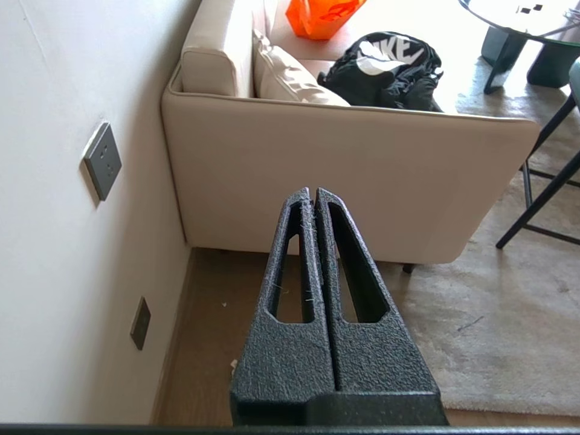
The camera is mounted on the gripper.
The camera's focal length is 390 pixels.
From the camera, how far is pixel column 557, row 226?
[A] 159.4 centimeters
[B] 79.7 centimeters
A

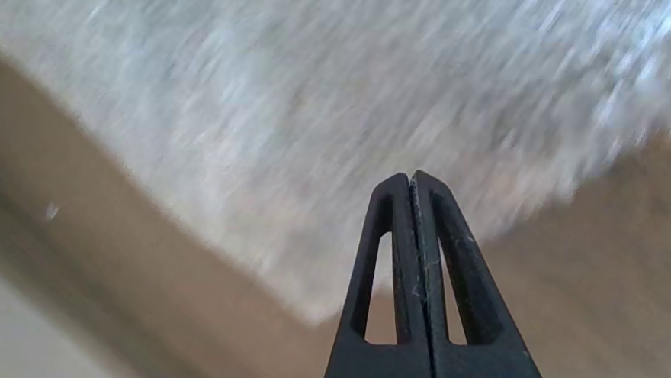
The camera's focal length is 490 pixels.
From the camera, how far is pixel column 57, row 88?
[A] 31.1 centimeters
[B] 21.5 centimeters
A

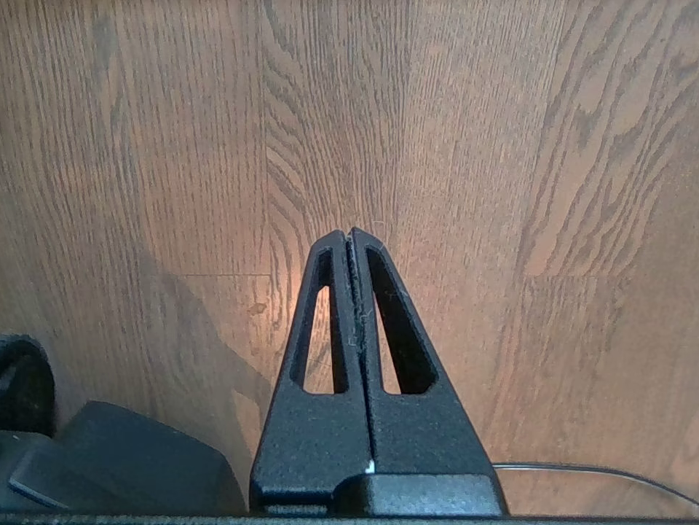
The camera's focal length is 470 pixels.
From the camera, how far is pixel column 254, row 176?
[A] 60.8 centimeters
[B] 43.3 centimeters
B

